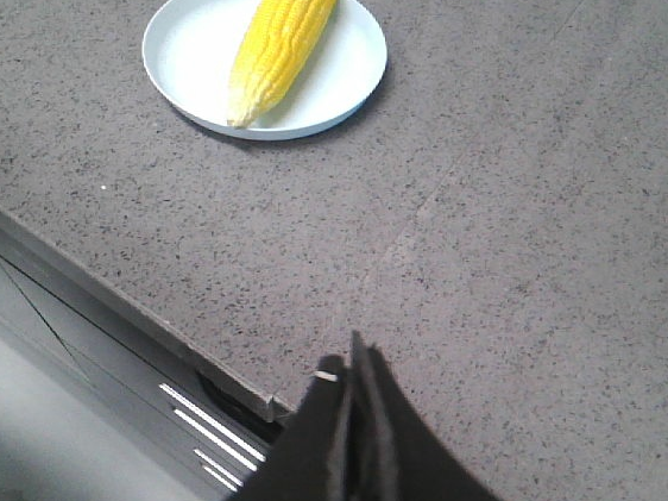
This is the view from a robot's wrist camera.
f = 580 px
I'd like the distance from the camera to point (522, 226).
15.4 inches.
Say whether point (440, 106) is located less than 7 inches from the camera that shot this. (Y/N)
N.
Which one is closer up, point (536, 455) or point (193, 16)?
Point (536, 455).
What distance is there between point (38, 75) and point (648, 5)?
21.1 inches.
Less than 50 inches between the lens and point (648, 5)? (Y/N)
Y.
How far is point (38, 75) from me, looking through this camera?
17.3 inches.
